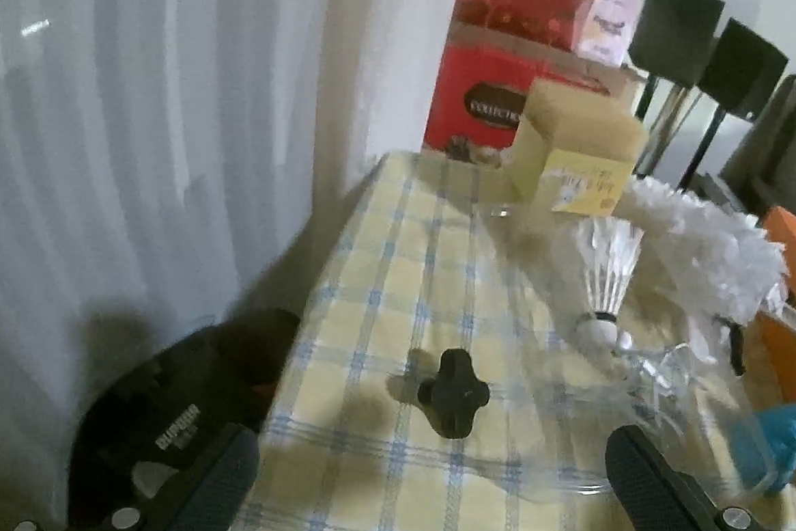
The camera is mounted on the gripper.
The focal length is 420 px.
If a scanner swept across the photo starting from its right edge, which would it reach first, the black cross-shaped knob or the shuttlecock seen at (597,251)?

The shuttlecock.

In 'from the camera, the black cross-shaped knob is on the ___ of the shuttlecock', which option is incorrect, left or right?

Right.

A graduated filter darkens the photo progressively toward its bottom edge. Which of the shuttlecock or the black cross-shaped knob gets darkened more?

The black cross-shaped knob.

